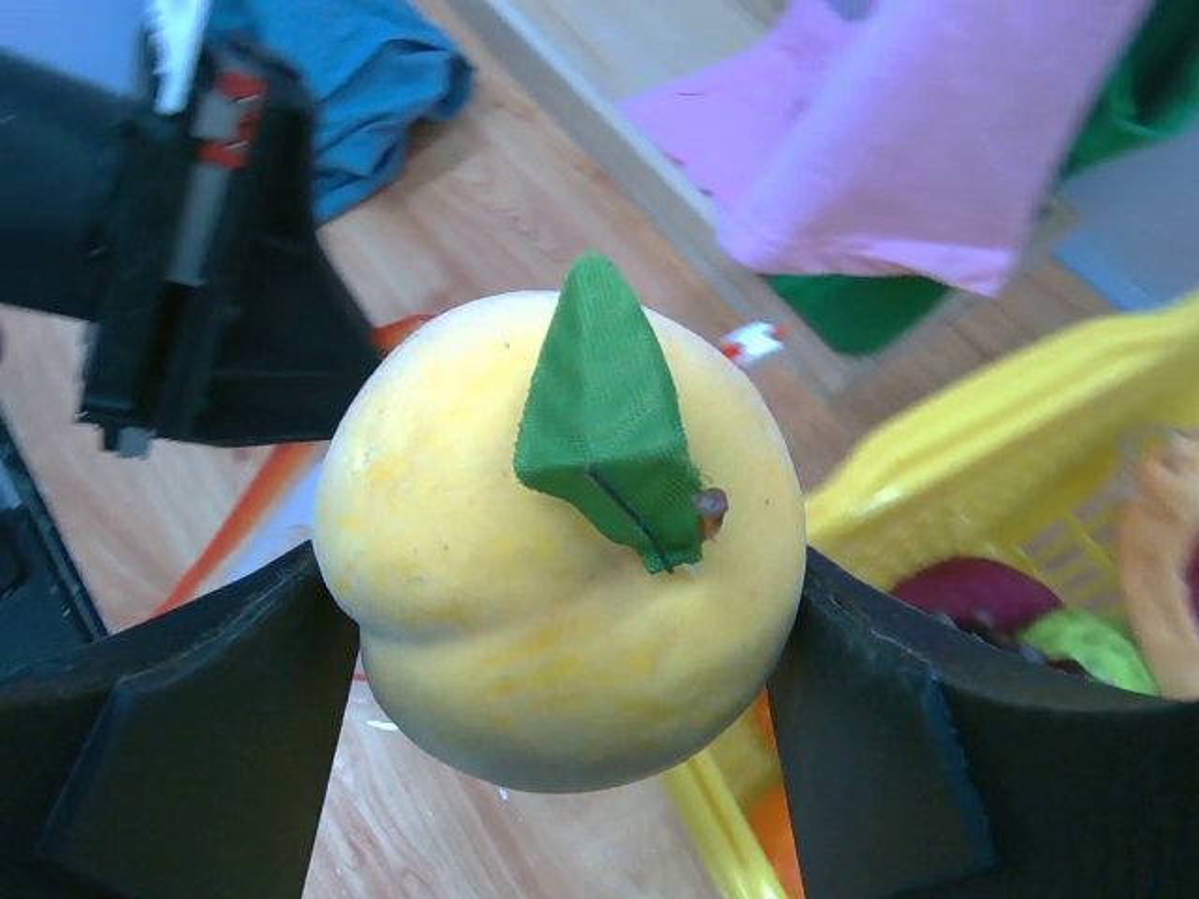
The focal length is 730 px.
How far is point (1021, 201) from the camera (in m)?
0.281
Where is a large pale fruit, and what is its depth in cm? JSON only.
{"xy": [551, 665], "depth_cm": 9.0}
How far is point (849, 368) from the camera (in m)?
0.471
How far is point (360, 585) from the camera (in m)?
0.092
